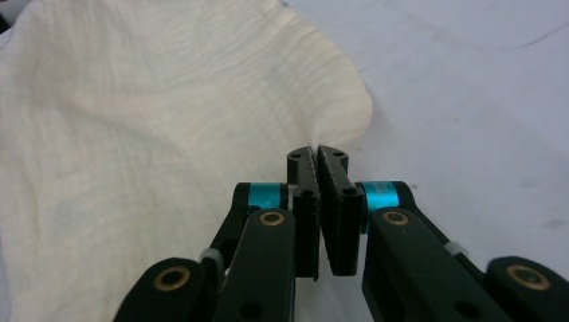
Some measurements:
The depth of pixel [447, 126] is 12.0 cm.
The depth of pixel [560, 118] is 10.9 cm.
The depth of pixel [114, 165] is 16.2 cm.
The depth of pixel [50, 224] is 14.8 cm.
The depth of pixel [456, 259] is 6.1 cm.
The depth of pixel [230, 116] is 15.3 cm.
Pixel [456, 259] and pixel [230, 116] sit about 12.1 cm from each other.
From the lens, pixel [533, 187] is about 10.1 cm away.
